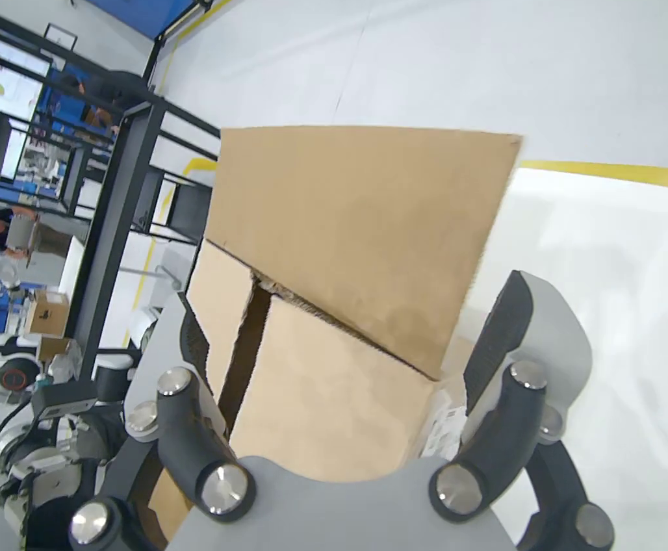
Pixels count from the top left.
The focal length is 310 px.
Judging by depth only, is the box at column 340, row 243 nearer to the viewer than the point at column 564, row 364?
no
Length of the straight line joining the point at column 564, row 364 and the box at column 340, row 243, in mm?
Around 141 mm.
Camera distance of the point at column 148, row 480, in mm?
Approximately 74 mm.
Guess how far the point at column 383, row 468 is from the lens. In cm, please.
Around 15.2 cm.
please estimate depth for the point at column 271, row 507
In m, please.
The camera is 0.058 m from the point at column 271, row 507.
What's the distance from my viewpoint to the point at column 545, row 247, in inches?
Approximately 10.1 in.
